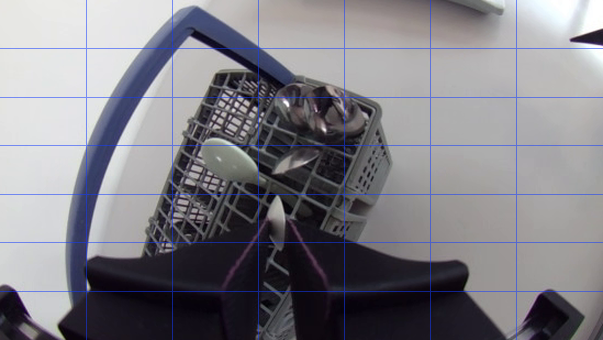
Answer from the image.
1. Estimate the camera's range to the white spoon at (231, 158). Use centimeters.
12.4 centimeters
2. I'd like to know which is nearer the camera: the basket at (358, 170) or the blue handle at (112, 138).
The blue handle
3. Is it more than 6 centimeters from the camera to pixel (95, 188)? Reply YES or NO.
YES
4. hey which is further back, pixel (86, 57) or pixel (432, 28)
Pixel (86, 57)
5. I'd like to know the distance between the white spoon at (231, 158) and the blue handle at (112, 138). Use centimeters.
6.0 centimeters
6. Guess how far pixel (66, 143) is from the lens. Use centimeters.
34.2 centimeters
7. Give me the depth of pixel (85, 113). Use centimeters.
36.1 centimeters
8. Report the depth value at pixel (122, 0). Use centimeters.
32.0 centimeters
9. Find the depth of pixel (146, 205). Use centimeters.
40.0 centimeters
